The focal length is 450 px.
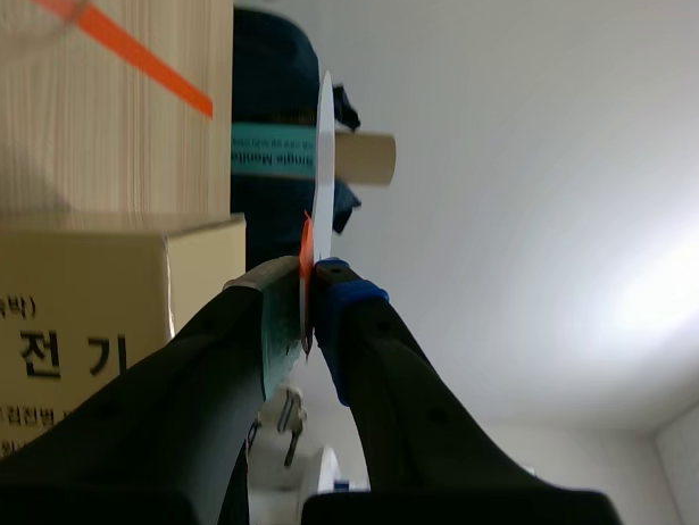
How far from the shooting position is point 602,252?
1.367m

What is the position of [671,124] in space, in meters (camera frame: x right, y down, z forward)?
(0.761, -0.327, 1.035)

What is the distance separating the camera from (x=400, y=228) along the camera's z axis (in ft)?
4.549

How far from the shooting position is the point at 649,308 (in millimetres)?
1553

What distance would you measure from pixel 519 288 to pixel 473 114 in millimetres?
726

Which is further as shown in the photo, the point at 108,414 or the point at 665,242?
the point at 665,242

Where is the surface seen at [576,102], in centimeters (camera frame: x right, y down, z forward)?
(52.5, -36.9, 101.5)

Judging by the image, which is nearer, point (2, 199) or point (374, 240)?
point (2, 199)

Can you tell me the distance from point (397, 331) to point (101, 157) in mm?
284

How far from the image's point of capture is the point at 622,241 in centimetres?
131.9

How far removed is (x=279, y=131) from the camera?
605 millimetres

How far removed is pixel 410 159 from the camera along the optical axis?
1178mm

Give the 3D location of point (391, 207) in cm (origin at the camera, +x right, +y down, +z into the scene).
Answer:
(12.4, -16.3, 131.9)

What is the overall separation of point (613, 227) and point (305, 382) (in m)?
1.643

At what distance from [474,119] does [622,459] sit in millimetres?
2306

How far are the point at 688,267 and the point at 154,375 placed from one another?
170.0cm

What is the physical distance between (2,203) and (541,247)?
139.3 cm

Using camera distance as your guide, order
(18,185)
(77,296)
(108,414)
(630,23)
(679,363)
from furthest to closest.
(679,363)
(630,23)
(18,185)
(77,296)
(108,414)

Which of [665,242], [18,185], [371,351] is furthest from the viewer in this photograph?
[665,242]

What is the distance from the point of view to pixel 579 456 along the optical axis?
2455 mm

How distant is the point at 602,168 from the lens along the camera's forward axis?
1.141 meters

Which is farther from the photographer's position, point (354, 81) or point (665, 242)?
point (665, 242)

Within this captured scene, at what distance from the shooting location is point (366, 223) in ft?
4.545
